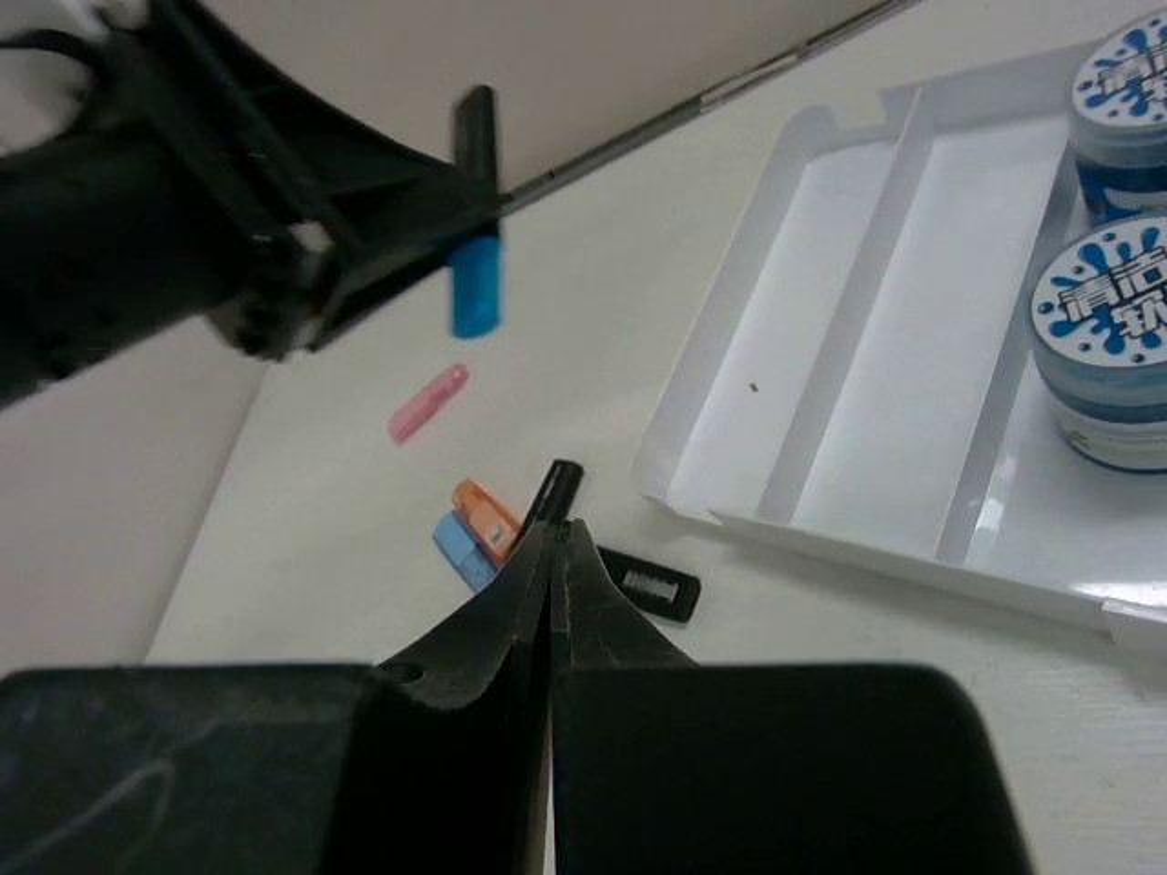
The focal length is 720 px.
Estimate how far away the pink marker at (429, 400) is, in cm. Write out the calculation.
True size: about 8.5 cm
Endpoints: (390, 434), (466, 369)
Size in the image = sqrt((466 - 390)^2 + (434 - 369)^2) = 100 px
Distance from the camera = focal length * true size / size in the image = 720 * 8.5 / 100 = 61.2 cm
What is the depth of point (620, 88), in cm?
59.8
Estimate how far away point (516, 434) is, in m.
0.515
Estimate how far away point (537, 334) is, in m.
0.560
